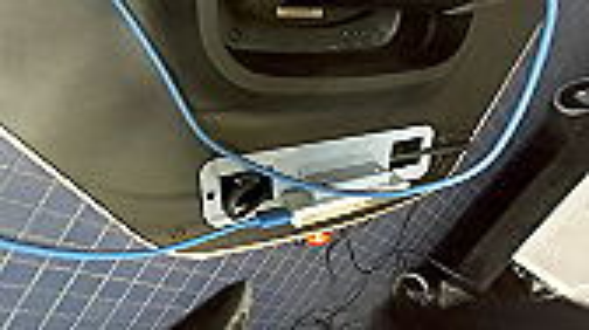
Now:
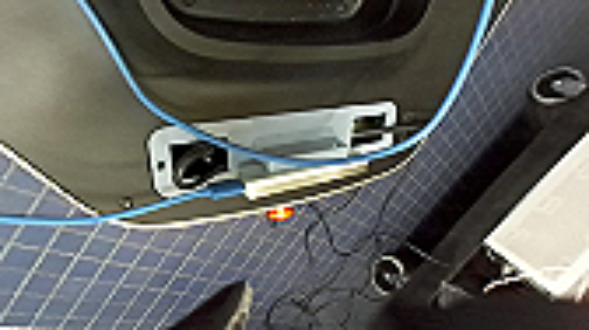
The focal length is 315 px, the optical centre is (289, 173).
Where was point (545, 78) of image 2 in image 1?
[566, 89]
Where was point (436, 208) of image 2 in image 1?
[459, 223]
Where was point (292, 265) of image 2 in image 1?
[313, 283]
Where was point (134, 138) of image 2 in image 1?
[189, 170]
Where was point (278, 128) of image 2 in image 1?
[320, 155]
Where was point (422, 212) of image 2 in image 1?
[444, 227]
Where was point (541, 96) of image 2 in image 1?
[563, 107]
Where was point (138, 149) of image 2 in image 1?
[191, 181]
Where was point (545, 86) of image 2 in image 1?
[566, 96]
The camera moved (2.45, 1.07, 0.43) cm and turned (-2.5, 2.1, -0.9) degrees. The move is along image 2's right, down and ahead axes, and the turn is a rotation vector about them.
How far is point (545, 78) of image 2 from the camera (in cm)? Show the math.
Match in image 1: (566, 89)
Lens distortion: small
Corrected for the turn = (566, 89) rotated by (2.5, -2.1, 0.9) degrees = (551, 81)
Disparity in x = 551 − 545 = 6 px, too small to triangulate
Depth ≈ 97.9 cm
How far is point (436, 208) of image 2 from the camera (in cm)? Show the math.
Match in image 1: (459, 223)
Lens distortion: small
Corrected for the turn = (459, 223) rotated by (2.5, -2.1, 0.9) degrees = (443, 211)
Disparity in x = 443 − 436 = 7 px, too small to triangulate
Depth ≈ 108.3 cm
